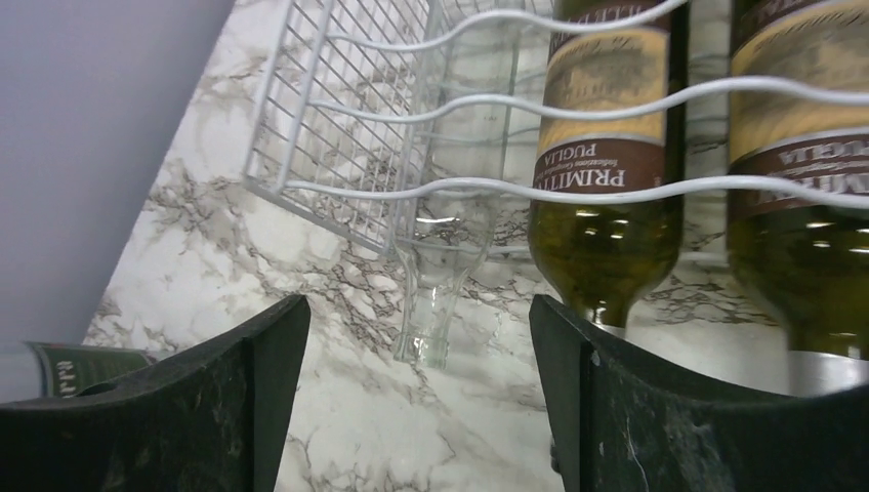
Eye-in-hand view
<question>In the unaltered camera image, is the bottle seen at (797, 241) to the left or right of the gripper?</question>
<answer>right</answer>
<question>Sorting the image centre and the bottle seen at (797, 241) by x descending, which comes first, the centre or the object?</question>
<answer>the object</answer>
